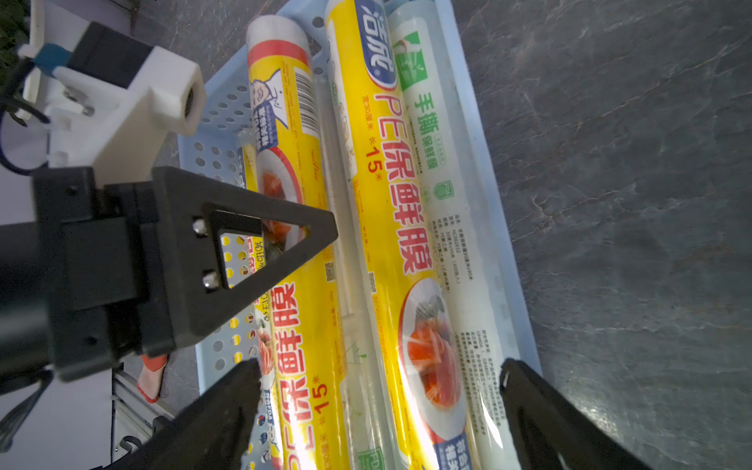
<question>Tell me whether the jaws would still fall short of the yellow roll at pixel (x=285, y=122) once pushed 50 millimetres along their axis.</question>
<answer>Yes.</answer>
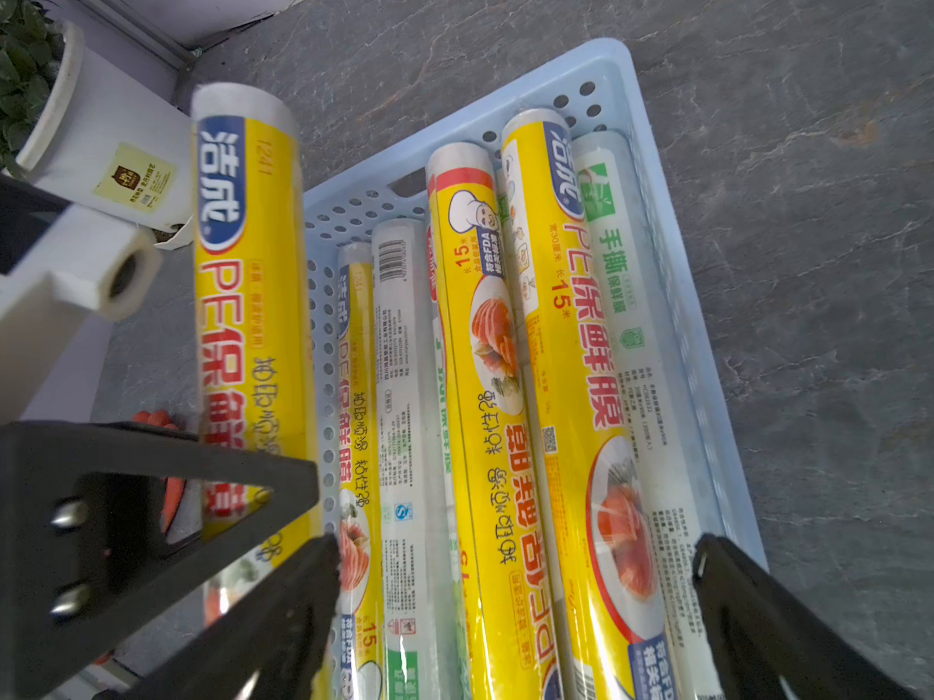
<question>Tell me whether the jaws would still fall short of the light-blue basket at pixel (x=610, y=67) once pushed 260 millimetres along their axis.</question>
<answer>No.</answer>
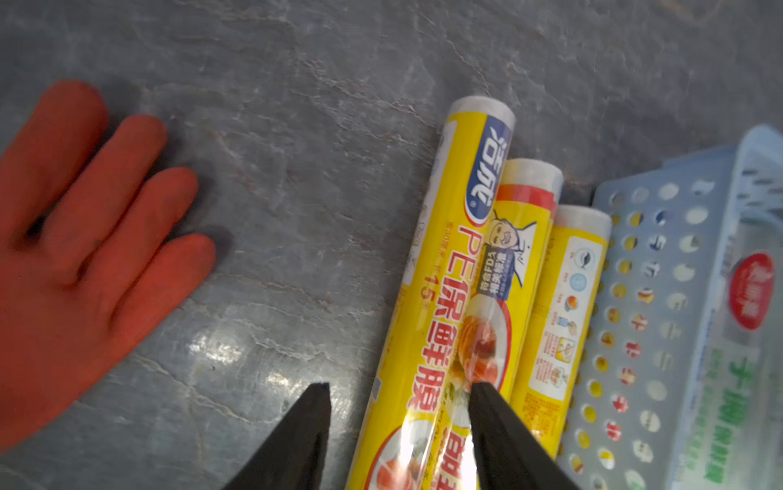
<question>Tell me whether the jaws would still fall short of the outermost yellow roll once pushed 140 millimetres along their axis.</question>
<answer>No.</answer>
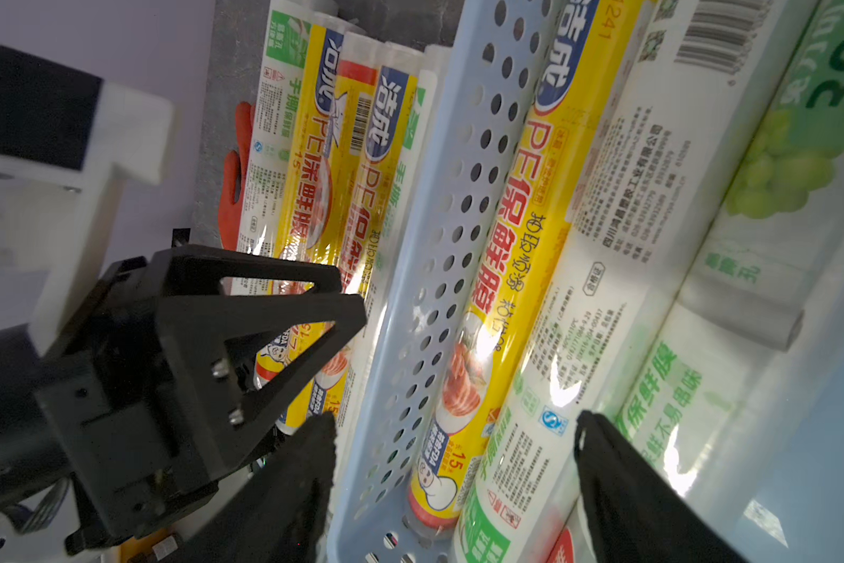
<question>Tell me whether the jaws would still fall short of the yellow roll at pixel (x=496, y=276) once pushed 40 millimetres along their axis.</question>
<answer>Yes.</answer>
